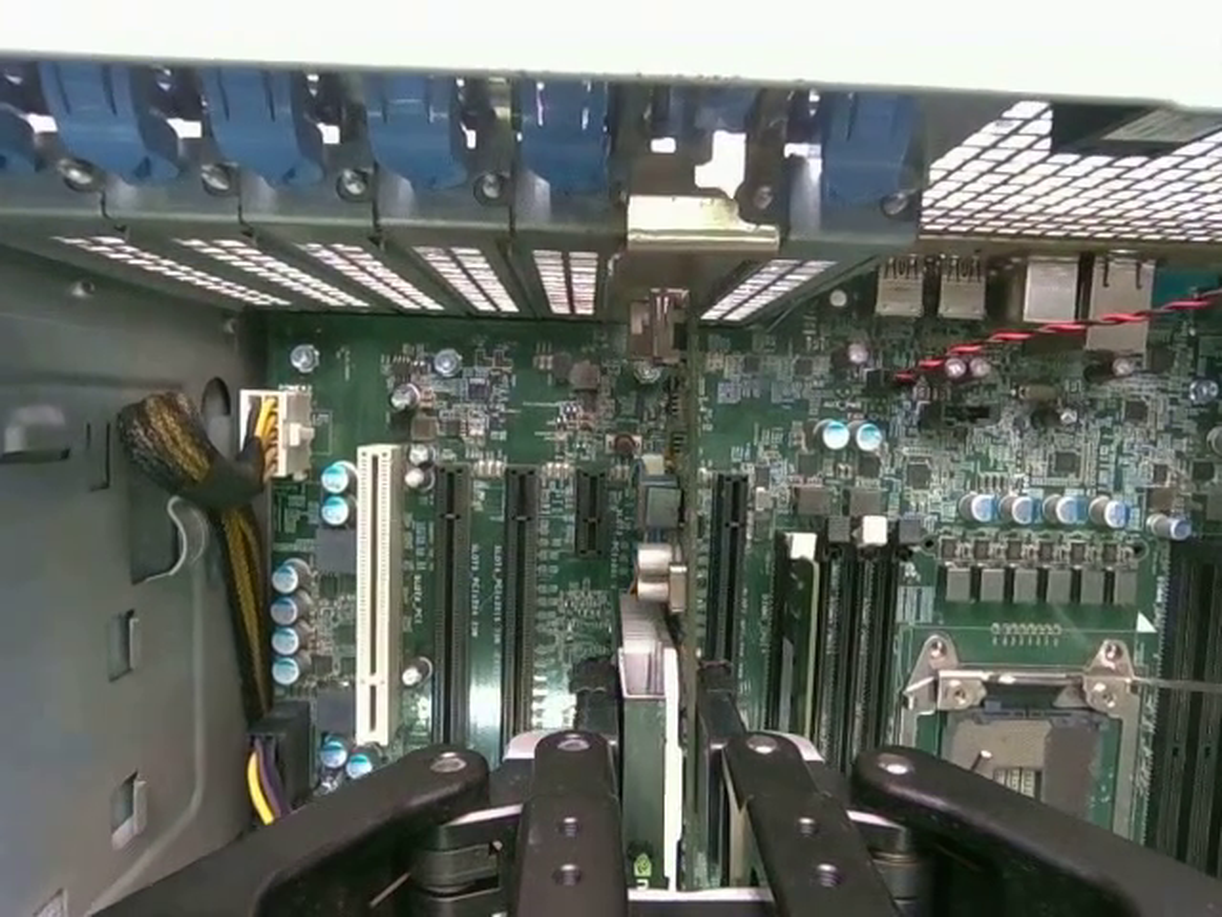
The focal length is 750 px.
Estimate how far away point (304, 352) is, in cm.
21.5
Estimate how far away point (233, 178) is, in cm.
10.9
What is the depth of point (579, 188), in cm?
10.8
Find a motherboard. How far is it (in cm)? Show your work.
Pixel: (923, 558)
Opposite edges: (273, 515), (1171, 566)
Apparent span = sqrt((1171 - 273)^2 + (566 - 515)^2) = 899 px
Physical span: about 27.2 cm
Distance = focal length * physical span / apparent span = 750 * 27.2 / 899 = 22.7 cm
